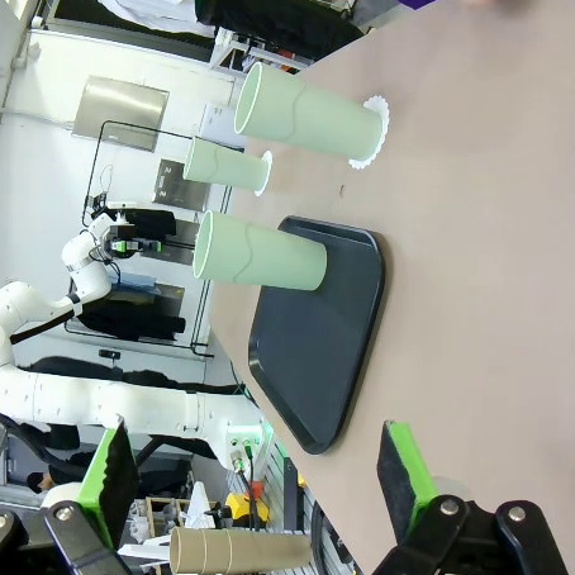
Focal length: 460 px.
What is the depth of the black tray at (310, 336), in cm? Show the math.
Real size: about 26.5 cm
Edges: (286, 423), (339, 225)
Apparent size = sqrt((339 - 286)^2 + (423 - 225)^2) = 205 px
Distance from the camera = focal length * real size / apparent size = 460 * 26.5 / 205 = 59.5 cm
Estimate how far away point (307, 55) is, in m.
2.275
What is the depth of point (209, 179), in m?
0.874
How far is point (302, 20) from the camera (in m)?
2.057
